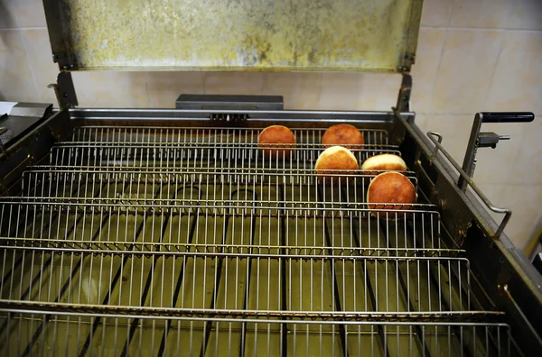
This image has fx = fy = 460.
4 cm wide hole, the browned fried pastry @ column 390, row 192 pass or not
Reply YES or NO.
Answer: NO
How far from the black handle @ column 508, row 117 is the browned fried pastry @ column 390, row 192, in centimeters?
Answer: ~25.5 cm
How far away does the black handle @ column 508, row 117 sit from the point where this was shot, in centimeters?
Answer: ~82.6 cm
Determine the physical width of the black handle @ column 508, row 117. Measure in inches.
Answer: ~0.7 in
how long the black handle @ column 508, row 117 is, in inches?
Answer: ~3.7 in
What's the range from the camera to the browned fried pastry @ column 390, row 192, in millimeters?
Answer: ~945 mm
